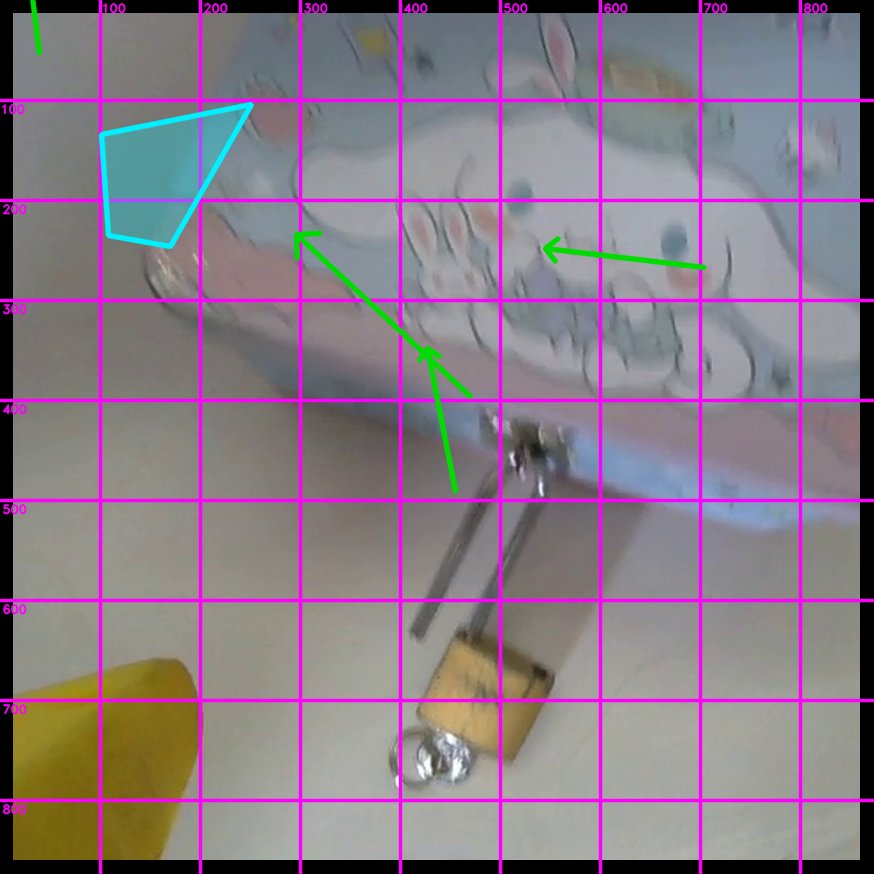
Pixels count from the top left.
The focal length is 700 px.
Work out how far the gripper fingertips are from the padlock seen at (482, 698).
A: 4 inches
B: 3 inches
A
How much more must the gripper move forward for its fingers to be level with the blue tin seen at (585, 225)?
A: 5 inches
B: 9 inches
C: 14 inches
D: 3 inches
D
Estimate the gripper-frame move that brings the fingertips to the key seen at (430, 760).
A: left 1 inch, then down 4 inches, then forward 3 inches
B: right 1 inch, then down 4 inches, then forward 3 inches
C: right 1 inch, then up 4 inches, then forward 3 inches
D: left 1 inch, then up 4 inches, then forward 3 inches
A
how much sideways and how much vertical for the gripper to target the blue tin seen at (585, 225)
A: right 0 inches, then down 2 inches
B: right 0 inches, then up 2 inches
B
